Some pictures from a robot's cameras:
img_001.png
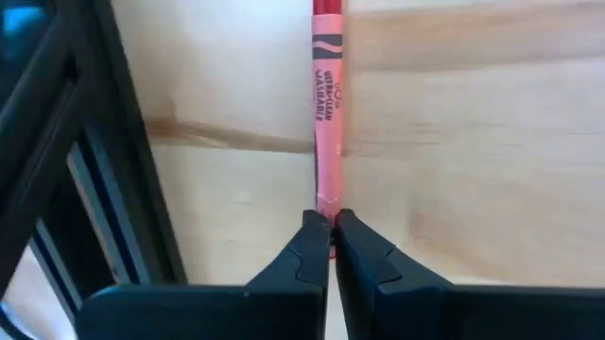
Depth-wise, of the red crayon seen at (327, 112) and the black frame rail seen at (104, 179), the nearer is the red crayon.
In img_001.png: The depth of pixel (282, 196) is twelve centimetres.
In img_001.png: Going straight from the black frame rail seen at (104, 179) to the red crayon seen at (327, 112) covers nine centimetres.
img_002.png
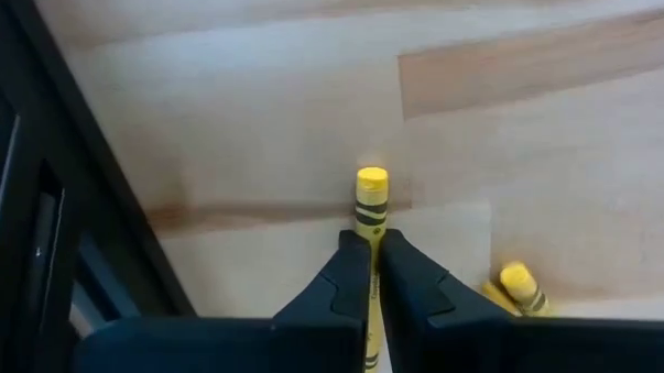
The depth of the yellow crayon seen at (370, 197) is ten centimetres.
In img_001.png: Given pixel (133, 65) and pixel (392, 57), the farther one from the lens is pixel (133, 65).
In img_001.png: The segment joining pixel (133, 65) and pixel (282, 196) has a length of eight centimetres.
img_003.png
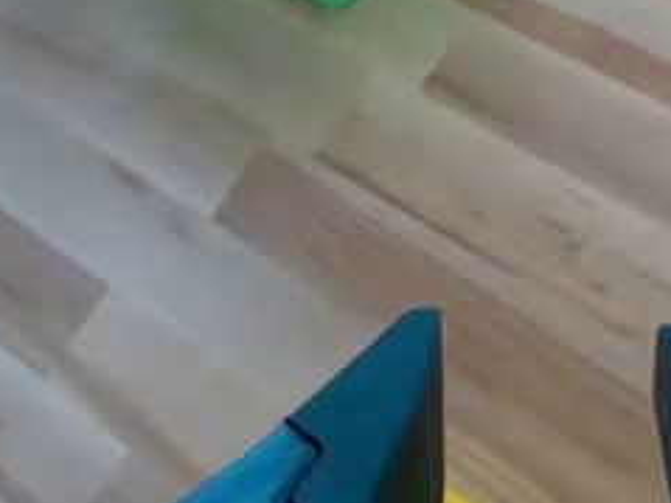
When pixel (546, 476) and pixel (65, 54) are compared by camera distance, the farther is pixel (65, 54).
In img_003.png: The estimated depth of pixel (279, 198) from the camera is thirty-eight centimetres.
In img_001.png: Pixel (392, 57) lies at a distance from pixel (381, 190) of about four centimetres.
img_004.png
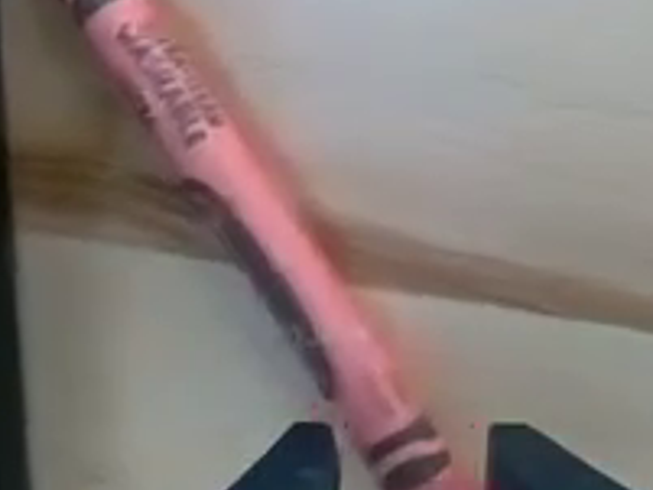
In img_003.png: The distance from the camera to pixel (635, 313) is thirty-two centimetres.
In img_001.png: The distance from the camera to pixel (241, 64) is ten centimetres.
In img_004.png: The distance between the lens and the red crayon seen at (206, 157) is twelve centimetres.
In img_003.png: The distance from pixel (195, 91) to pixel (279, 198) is seven centimetres.
